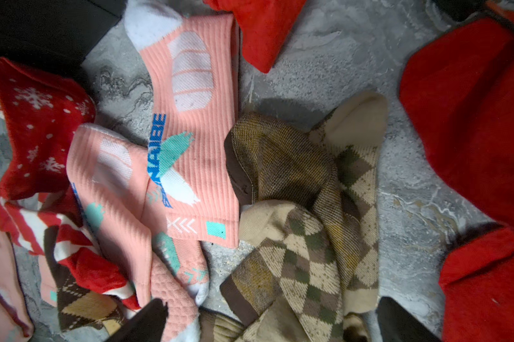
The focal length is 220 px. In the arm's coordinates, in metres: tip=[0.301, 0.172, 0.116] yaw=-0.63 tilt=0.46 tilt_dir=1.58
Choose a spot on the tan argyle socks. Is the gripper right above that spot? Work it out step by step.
Tan argyle socks: pixel (308, 249)
Spot straight below the gripper: (303, 252)
Offset right in the image: about 0.003 m
Offset up in the image: about 0.004 m
Image right, in the arm's axes = (cos(yaw), sin(yaw)) = (cos(-0.63), sin(-0.63)) = (0.808, -0.589)
Image up, in the arm's axes = (-sin(yaw), cos(yaw)) = (0.589, 0.808)
Move = offset right * image right + offset up * image up = 0.003 * (0.808, -0.589) + 0.004 * (0.589, 0.808) = (0.005, 0.001) m
Goal = tip + move = (0.301, 0.172) + (0.005, 0.001) = (0.306, 0.173) m
Distance to move = sqrt(0.005^2 + 0.001^2) = 0.005 m
Lined up (within 0.02 m)? 0.005 < 0.02, so yes
